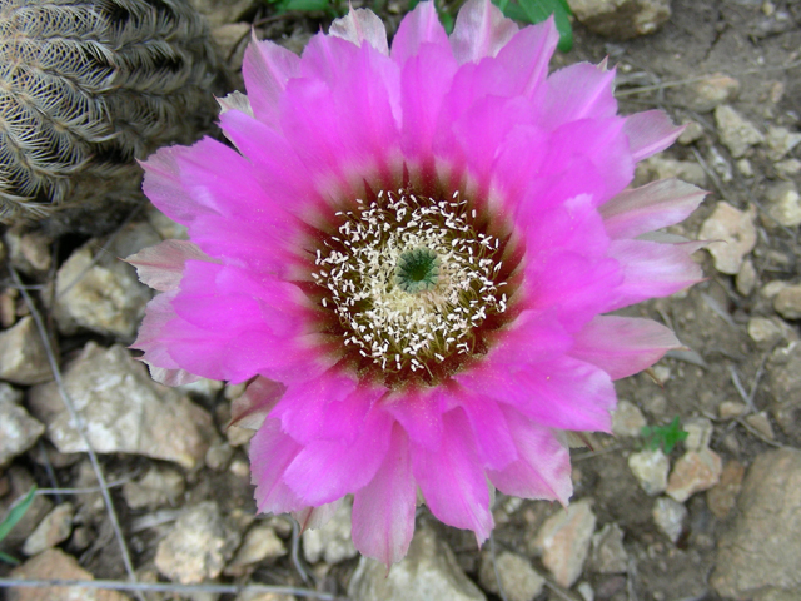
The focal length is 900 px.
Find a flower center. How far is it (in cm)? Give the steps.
Position in the image: (412, 284)
Endpoints: (377, 194), (444, 377)
Size in the image = sqrt((444 - 377)**2 + (377 - 194)**2) = 195 px
True size ~ 3.3 cm
Depth = focal length * true size / size in the image = 900 * 3.3 / 195 = 15.2 cm
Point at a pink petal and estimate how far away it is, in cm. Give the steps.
Position in the image: (548, 391)
Endpoints: (457, 376), (615, 403)
Size in the image = sqrt((615 - 457)**2 + (403 - 376)**2) = 160 px
True size ~ 2.2 cm
Depth = focal length * true size / size in the image = 900 * 2.2 / 160 = 12.4 cm
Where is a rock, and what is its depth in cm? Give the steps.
Position in the image: (122, 410)
Endpoints: (31, 388), (212, 437)
Size in the image = sqrt((212 - 31)**2 + (437 - 388)**2) = 188 px
True size ~ 3.7 cm
Depth = focal length * true size / size in the image = 900 * 3.7 / 188 = 17.7 cm
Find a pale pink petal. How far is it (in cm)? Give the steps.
Position in the image: (387, 506)
Endpoints: (377, 559), (401, 427)
Size in the image = sqrt((401 - 377)**2 + (559 - 427)**2) = 134 px
True size ~ 2.0 cm
Depth = focal length * true size / size in the image = 900 * 2.0 / 134 = 13.4 cm
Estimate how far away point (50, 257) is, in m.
0.183
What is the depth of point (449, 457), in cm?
12.9
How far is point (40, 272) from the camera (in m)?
0.183
